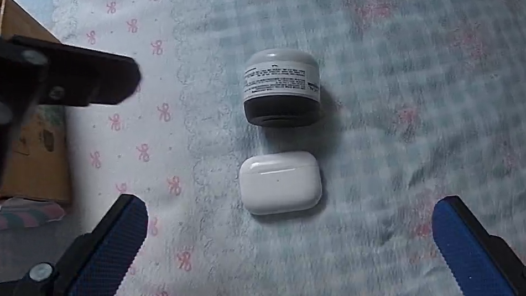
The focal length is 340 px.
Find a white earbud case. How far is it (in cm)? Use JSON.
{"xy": [280, 182], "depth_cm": 23.5}
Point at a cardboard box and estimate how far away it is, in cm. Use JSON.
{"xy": [31, 126], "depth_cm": 21.3}
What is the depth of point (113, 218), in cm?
9.1
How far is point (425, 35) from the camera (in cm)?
27.8
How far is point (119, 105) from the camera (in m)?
0.272
